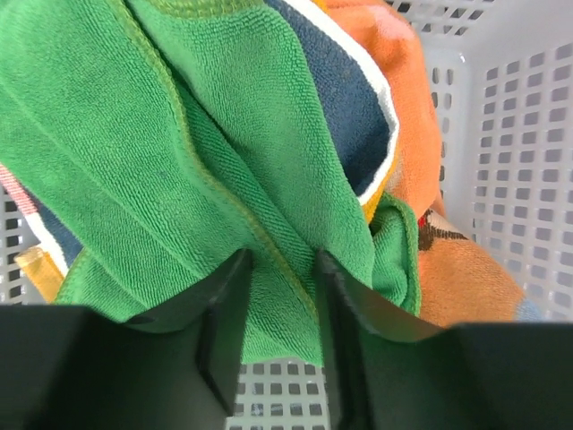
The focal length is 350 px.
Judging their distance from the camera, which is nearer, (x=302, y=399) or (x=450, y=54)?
(x=302, y=399)

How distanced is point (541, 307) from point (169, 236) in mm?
188

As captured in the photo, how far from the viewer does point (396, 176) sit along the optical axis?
0.620ft

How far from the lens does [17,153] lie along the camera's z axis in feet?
0.500

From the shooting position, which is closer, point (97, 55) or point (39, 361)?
point (39, 361)

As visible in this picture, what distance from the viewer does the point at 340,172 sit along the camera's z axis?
127 millimetres

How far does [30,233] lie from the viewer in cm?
20.1

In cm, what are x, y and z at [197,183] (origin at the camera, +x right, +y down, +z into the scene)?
(-3.4, -1.2, 13.1)

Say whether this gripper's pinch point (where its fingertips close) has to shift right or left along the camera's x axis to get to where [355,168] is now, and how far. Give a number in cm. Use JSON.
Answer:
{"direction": "right", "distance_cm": 3.1}

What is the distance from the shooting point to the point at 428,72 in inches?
8.77

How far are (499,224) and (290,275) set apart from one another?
0.142 metres

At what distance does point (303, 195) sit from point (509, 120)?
156 mm

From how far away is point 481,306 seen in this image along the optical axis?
0.184 meters

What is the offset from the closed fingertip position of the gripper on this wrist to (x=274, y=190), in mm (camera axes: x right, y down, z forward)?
(-2, -27, -12)

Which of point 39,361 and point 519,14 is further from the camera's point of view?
point 519,14

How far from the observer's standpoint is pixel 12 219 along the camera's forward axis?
0.192m

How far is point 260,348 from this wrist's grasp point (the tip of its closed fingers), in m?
0.043

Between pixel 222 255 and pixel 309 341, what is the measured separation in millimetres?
51

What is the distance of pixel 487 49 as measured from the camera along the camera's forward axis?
0.219m

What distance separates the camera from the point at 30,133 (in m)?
0.148

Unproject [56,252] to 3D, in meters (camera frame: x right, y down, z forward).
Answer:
(-0.117, 0.019, 0.176)

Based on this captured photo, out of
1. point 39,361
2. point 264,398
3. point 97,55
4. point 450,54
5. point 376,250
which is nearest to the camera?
point 39,361

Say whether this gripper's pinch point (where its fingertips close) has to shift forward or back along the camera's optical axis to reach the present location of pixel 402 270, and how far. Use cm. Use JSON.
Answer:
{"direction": "forward", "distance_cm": 2.5}

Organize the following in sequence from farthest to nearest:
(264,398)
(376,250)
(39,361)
(264,398) → (376,250) → (39,361)

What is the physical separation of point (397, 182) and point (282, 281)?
3.53 inches

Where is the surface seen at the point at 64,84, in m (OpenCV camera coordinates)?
(-0.082, -0.048, 0.128)

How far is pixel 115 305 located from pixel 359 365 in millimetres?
136
